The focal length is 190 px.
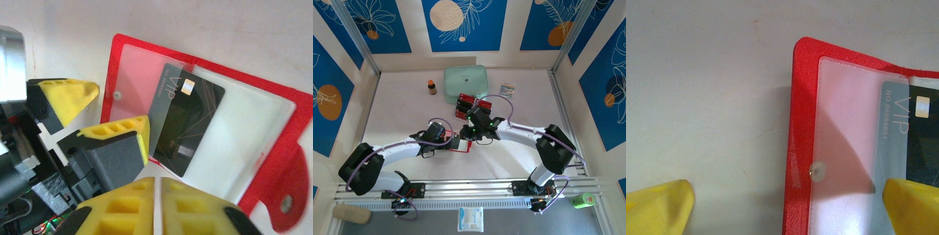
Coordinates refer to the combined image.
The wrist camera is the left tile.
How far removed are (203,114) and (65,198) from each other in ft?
0.394

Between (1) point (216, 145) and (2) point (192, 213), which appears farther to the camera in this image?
(1) point (216, 145)

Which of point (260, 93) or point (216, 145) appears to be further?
point (216, 145)

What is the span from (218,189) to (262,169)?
40mm

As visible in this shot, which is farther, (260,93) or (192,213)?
(260,93)

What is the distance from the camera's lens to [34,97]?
0.628 ft

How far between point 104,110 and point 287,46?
175 millimetres

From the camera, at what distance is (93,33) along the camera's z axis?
226 mm

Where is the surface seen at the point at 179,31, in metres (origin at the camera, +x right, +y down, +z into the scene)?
(0.020, -0.071, 0.159)

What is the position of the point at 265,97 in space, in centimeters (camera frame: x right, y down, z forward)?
(7.4, -1.4, 12.8)

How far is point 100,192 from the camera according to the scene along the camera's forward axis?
0.137 m

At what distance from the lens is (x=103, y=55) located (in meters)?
0.221

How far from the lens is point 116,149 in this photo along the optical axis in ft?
0.416

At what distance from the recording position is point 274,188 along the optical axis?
0.427 ft

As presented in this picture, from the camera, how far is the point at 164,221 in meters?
0.059

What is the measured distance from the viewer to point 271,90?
125 mm

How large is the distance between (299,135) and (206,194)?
86 millimetres

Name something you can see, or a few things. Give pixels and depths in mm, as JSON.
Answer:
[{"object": "card holder", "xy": [113, 73], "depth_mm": 200}, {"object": "dark credit card", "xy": [191, 123], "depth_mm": 159}]
